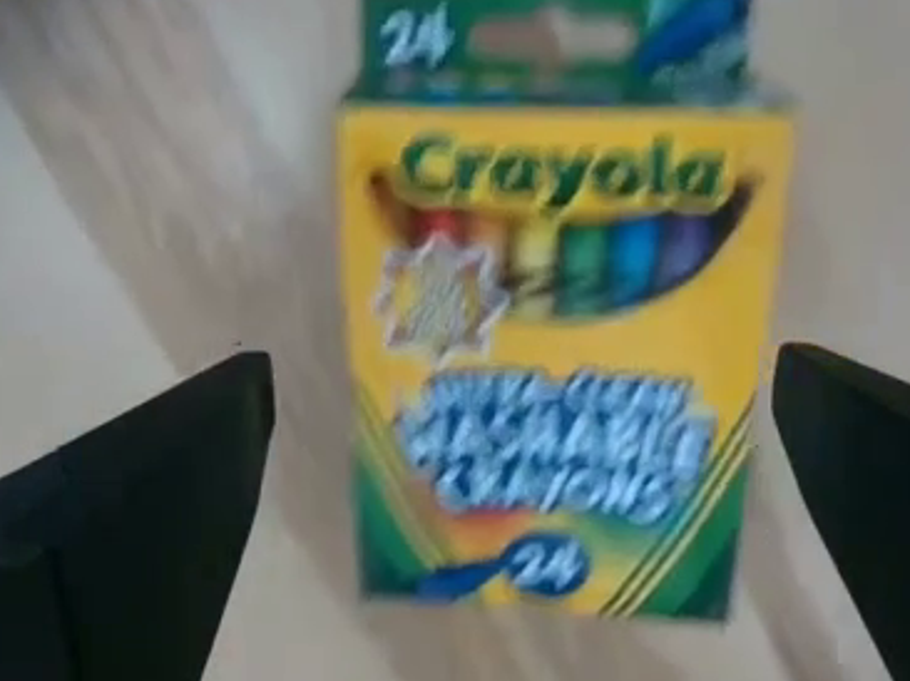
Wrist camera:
Input: what's the in-plane offset to the Crayola crayon box near (553,297) from the tool tip's line
[cm]
Output: right: 0.6 centimetres; up: 0.6 centimetres
